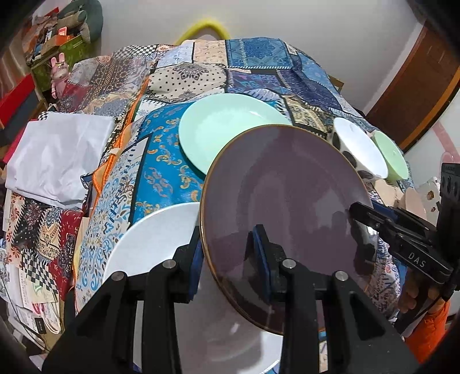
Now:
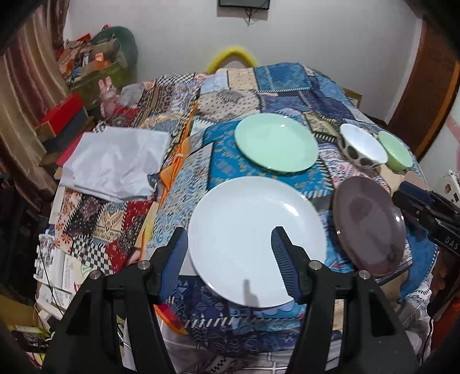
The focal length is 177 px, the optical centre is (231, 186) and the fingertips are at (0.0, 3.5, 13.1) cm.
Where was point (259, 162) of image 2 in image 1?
[207, 174]
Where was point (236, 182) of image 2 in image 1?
[169, 216]
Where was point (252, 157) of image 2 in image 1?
[199, 165]
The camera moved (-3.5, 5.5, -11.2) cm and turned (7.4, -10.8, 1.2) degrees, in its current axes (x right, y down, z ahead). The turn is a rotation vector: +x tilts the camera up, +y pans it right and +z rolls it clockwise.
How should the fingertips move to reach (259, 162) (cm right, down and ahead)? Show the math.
Same point in image 1: (207, 174)
Lens distortion: small
Corrected for the turn = (207, 174) rotated by (-7.4, 10.8, -1.2) degrees = (241, 197)
Parallax in y = 197 - 162 = 35 px
Pixels from centre = 197 - 186 = 11 px
Depth = (focal length * move down - pixels from centre * move ahead) / parallax = (177 * 5.5 - 11 * (-11.2)) / 35 = (973.5 - (-123.2)) / 35 = 1096.7 / 35 = 31.3 cm
Right of the camera = (x - centre x) * depth / focal length = (259 - 231) * 31.3 / 177 = 5.0 cm
Down from the camera = (y - centre y) * depth / focal length = (162 - 186) * 31.3 / 177 = -4.2 cm
From the fingertips = (right, down, depth) - fingertips = (5.0, -4.2, 31.3) - (0.0, 3.5, 13.1) = (5.0, -7.7, 18.2) cm
Would the fingertips close on that exact spot? no
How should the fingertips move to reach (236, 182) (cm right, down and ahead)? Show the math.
Same point in image 1: (169, 216)
Lens distortion: small
Corrected for the turn = (169, 216) rotated by (-7.4, 10.8, -1.2) degrees = (204, 239)
Parallax in y = 239 - 182 = 57 px
Pixels from centre = 239 - 186 = 53 px
Depth = (focal length * move down - pixels from centre * move ahead) / parallax = (177 * 5.5 - 53 * (-11.2)) / 57 = (973.5 - (-593.6)) / 57 = 1567.1 / 57 = 27.5 cm
Right of the camera = (x - centre x) * depth / focal length = (236 - 231) * 27.5 / 177 = 0.8 cm
Down from the camera = (y - centre y) * depth / focal length = (182 - 186) * 27.5 / 177 = -0.6 cm
From the fingertips = (right, down, depth) - fingertips = (0.8, -0.6, 27.5) - (0.0, 3.5, 13.1) = (0.8, -4.1, 14.4) cm
Would the fingertips close on that exact spot? no
